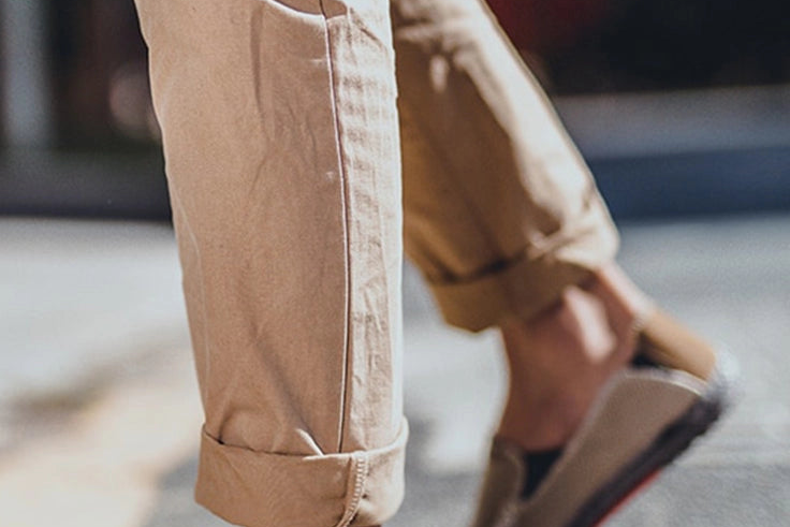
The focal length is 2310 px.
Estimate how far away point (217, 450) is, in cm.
133.7
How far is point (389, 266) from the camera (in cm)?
133.4
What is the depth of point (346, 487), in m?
1.311
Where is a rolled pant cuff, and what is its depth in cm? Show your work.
Pixel: (301, 486)
Endpoints: (196, 486), (403, 488)
Span in the image = sqrt((403 - 196)^2 + (488 - 486)^2) = 207 px
Real span ≈ 11.7 cm
Depth = focal length * real span / span in the image = 2310 * 11.7 / 207 = 130.6 cm
